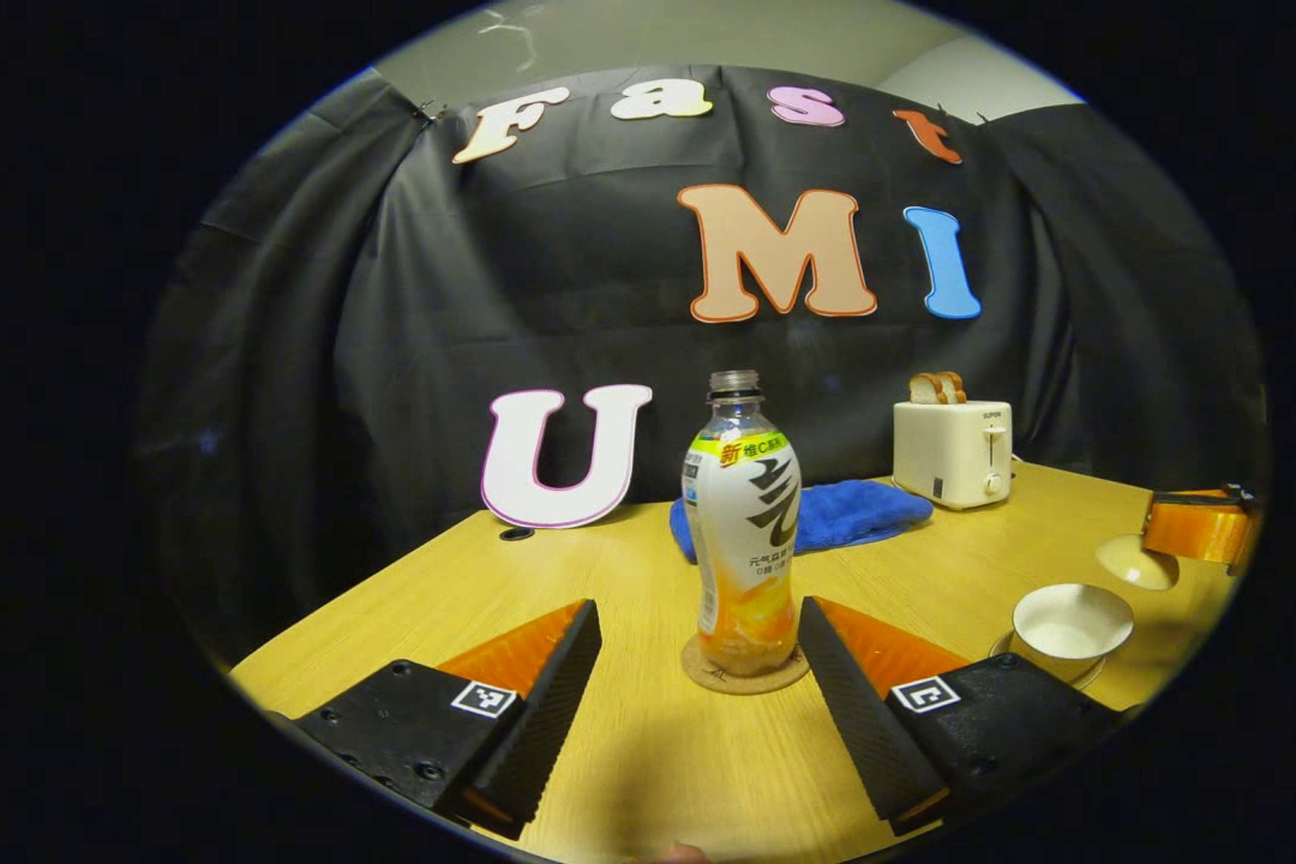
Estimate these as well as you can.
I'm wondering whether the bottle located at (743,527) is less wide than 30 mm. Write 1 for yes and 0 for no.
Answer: 0
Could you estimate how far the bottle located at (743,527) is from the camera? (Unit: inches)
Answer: 6.9 in
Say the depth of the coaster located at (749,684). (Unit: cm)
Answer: 18.9 cm
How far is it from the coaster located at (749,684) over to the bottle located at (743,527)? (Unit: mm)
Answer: 124 mm
